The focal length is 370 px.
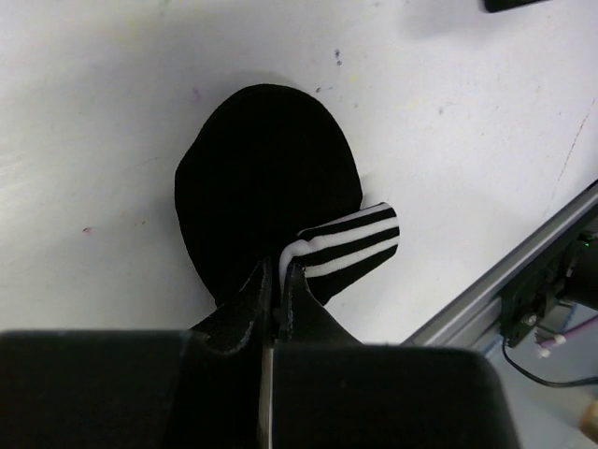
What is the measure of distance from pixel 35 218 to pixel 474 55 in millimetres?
216

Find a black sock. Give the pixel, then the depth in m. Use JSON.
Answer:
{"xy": [266, 178], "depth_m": 0.142}

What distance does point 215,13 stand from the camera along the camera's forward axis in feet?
0.397

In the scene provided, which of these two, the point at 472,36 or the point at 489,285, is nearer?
the point at 472,36

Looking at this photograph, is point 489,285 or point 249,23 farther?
point 489,285

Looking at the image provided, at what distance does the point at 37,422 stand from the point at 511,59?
266 mm

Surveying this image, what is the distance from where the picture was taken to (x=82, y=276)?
0.402 feet

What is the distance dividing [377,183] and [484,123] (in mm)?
90

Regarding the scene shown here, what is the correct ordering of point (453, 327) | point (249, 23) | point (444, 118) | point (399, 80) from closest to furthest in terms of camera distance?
point (249, 23), point (399, 80), point (444, 118), point (453, 327)

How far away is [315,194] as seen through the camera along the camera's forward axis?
0.154m

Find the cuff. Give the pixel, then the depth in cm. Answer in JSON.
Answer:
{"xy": [360, 238], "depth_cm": 15.4}

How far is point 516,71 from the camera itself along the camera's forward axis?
223 mm

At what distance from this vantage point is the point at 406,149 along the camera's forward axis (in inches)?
7.49

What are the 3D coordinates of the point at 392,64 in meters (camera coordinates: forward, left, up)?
(0.168, -0.044, 0.075)

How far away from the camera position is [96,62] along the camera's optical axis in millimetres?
107

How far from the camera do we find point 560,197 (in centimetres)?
31.2

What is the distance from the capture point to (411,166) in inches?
7.71

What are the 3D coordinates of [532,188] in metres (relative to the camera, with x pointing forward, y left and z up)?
(0.278, -0.180, 0.029)

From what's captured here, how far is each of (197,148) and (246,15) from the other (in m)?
0.049
